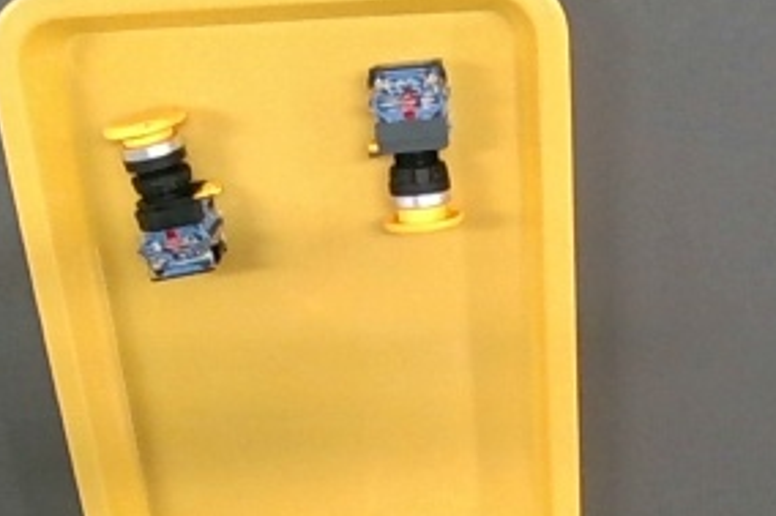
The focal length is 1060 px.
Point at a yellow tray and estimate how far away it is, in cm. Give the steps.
Location: (331, 419)
Edge pixels: (37, 298), (572, 277)
Apparent size = sqrt((572 - 37)^2 + (298 - 277)^2) = 535 px
True size: about 26.5 cm
Depth = focal length * true size / apparent size = 1060 * 26.5 / 535 = 52.5 cm
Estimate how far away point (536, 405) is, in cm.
57.0
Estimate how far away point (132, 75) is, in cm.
51.0
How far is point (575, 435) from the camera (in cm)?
55.0
